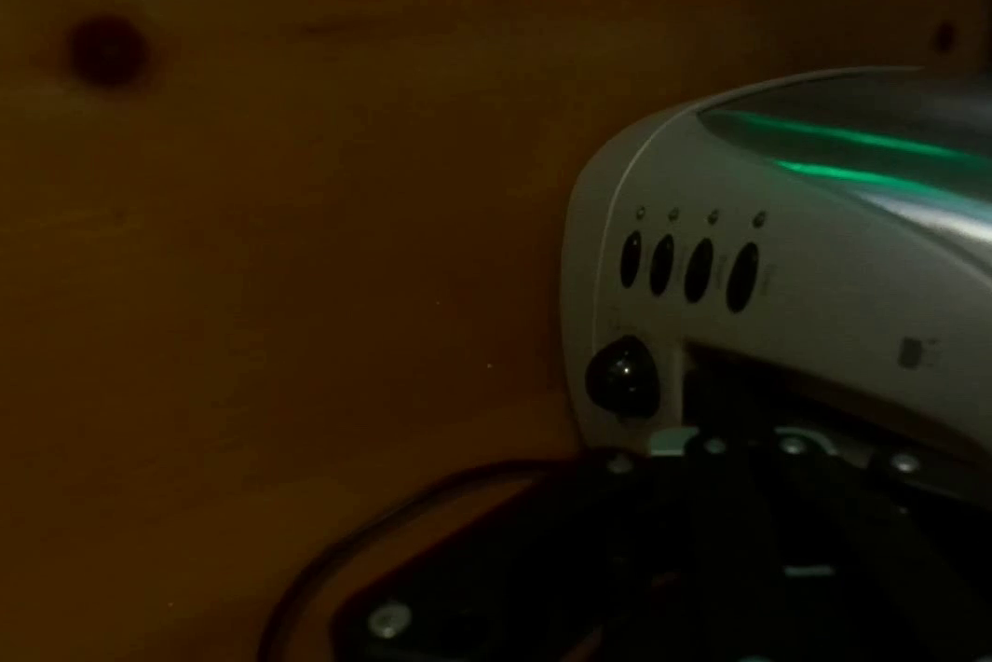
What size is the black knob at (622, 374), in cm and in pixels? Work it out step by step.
Real size ≈ 2.4 cm
Edges: (622, 337), (622, 417)
Size in pixels = 417 - 337 = 80 px
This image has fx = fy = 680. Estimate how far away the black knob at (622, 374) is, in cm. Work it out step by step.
Distance from the camera = focal length × real size / size in pixels = 680 × 2.4 / 80 = 20.4 cm
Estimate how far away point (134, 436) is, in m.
0.205
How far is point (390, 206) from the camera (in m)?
0.227
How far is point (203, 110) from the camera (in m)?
0.195
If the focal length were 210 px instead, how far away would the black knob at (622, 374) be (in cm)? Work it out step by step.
Distance from the camera = focal length × real size / size in pixels = 210 × 2.4 / 80 = 6.3 cm
